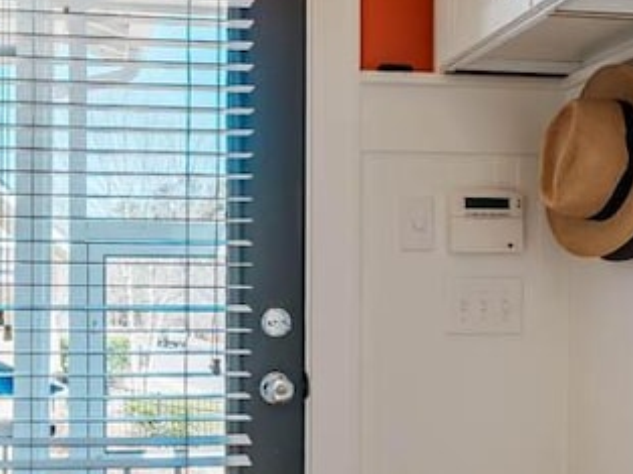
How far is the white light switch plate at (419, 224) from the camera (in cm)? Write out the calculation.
Endpoints: (417, 196), (417, 252)
True size ≈ 12.8 cm
Size in pixels = 252 - 196 = 56 px
Focal length ≈ 1060 px
Distance = focal length × true size / size in pixels = 1060 × 12.8 / 56 = 242.3 cm
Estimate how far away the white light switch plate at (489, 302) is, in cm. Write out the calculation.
Endpoints: (447, 307), (524, 307)
True size ≈ 17.8 cm
Size in pixels = 524 - 447 = 77 px
Distance = focal length × true size / size in pixels = 1060 × 17.8 / 77 = 245.0 cm
